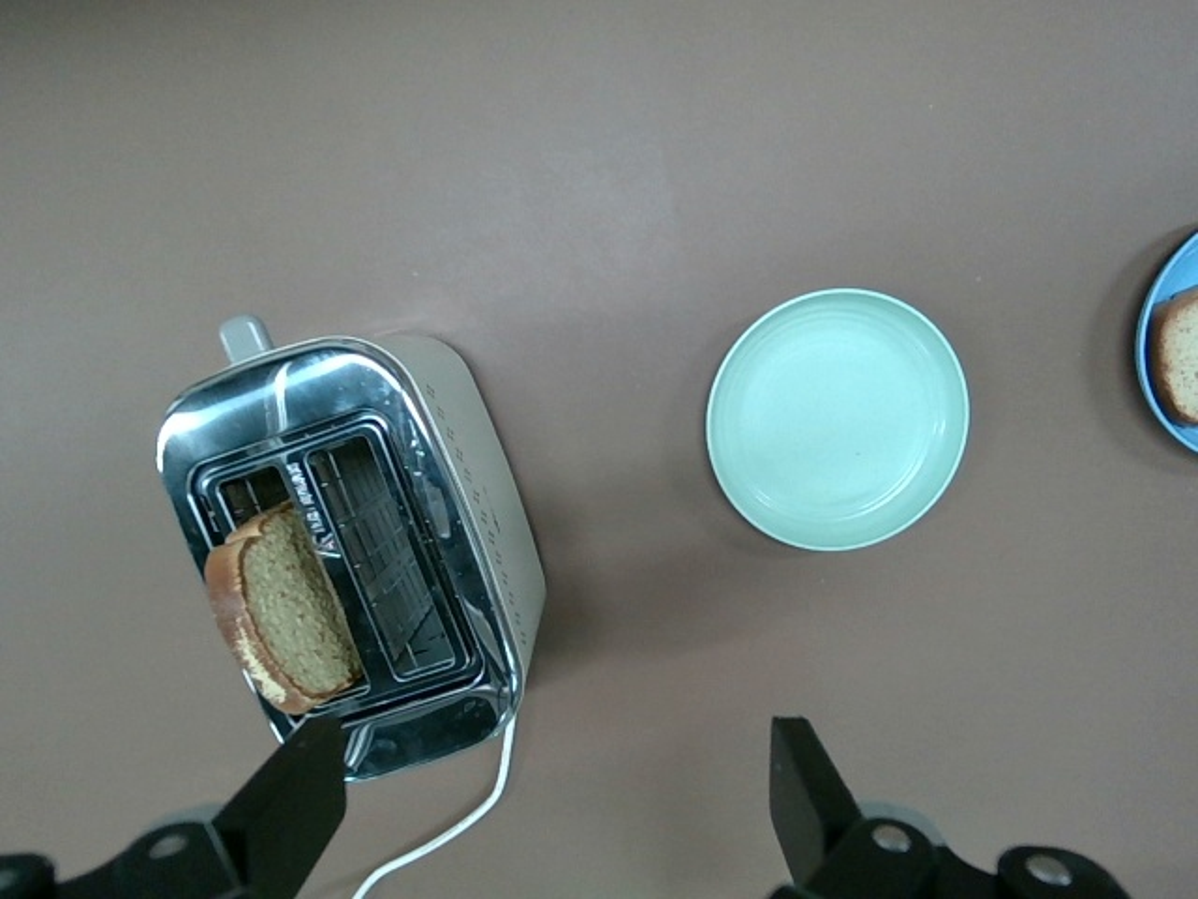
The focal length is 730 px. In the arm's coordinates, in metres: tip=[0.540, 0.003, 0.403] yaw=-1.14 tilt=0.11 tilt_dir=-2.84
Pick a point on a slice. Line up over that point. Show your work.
Slice: pixel (276, 607)
Where the gripper would land: (598, 433)
Gap right in the image ~ -0.165 m
Gap up in the image ~ -0.053 m
Image right, in the arm's axes = (cos(yaw), sin(yaw)) = (cos(-1.14), sin(-1.14)) = (0.418, -0.909)
Image up, in the arm's axes = (-sin(yaw), cos(yaw)) = (0.909, 0.418)
Move = gap right * image right + gap up * image up = -0.165 * (0.418, -0.909) + (-0.053) * (0.909, 0.418) = (-0.117, 0.128) m
New position = tip + move = (0.540, 0.003) + (-0.117, 0.128) = (0.423, 0.131) m
Distance to move = sqrt((-0.117)**2 + 0.128**2) = 0.173 m
Lined up before the move (within 0.02 m)? 0.173 >= 0.02, so no
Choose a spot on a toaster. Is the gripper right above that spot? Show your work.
Toaster: pixel (367, 431)
Where the gripper would land: (598, 433)
Gap right in the image ~ -0.117 m
Gap up in the image ~ 0.034 m
Image right, in the arm's axes = (cos(yaw), sin(yaw)) = (cos(-1.14), sin(-1.14)) = (0.418, -0.909)
Image up, in the arm's axes = (-sin(yaw), cos(yaw)) = (0.909, 0.418)
Move = gap right * image right + gap up * image up = -0.117 * (0.418, -0.909) + 0.034 * (0.909, 0.418) = (-0.018, 0.121) m
New position = tip + move = (0.540, 0.003) + (-0.018, 0.121) = (0.522, 0.124) m
Distance to move = sqrt((-0.018)**2 + 0.121**2) = 0.122 m
Lined up (within 0.02 m)? 0.122 >= 0.02, so no
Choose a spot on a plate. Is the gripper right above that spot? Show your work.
Plate: pixel (837, 407)
Where the gripper would land: (598, 433)
Gap right in the image ~ 0.184 m
Gap up in the image ~ 0.018 m
Image right, in the arm's axes = (cos(yaw), sin(yaw)) = (cos(-1.14), sin(-1.14)) = (0.418, -0.909)
Image up, in the arm's axes = (-sin(yaw), cos(yaw)) = (0.909, 0.418)
Move = gap right * image right + gap up * image up = 0.184 * (0.418, -0.909) + 0.018 * (0.909, 0.418) = (0.093, -0.160) m
New position = tip + move = (0.540, 0.003) + (0.093, -0.160) = (0.633, -0.157) m
Distance to move = sqrt(0.093**2 + (-0.160)**2) = 0.185 m
Lined up (within 0.02 m)? 0.185 >= 0.02, so no
